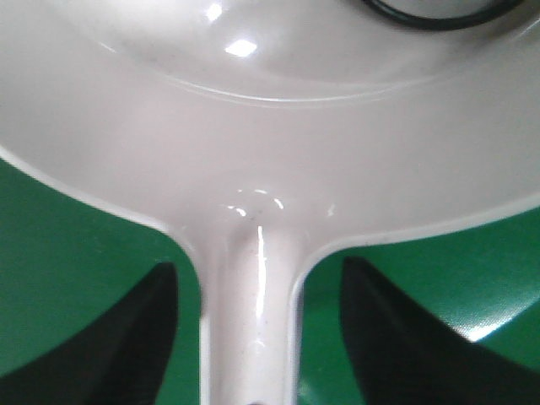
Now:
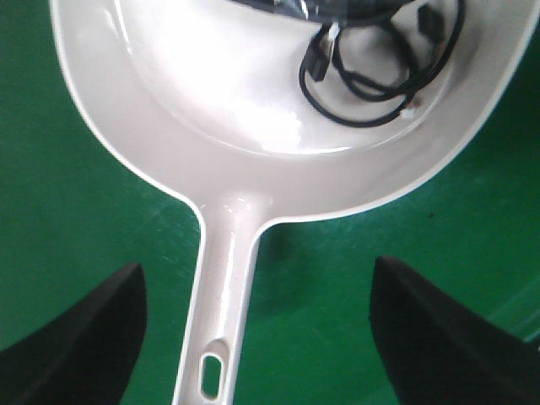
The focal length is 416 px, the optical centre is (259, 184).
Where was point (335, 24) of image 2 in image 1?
out of view
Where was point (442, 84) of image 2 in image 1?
out of view
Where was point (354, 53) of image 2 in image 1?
out of view
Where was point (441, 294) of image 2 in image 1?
on the gripper
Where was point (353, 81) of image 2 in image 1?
out of view
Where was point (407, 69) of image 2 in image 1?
out of view
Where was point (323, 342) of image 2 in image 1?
hidden
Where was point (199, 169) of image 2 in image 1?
[174, 149]
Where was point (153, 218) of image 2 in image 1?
hidden
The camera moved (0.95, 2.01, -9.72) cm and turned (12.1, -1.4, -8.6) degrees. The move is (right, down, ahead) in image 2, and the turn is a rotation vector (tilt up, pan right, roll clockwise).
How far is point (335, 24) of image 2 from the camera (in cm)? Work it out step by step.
Same point in image 1: out of view, so can't triangulate
Estimated depth ≈ 21.5 cm
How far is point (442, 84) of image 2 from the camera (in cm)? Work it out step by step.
Same point in image 1: out of view, so can't triangulate
Estimated depth ≈ 21.4 cm
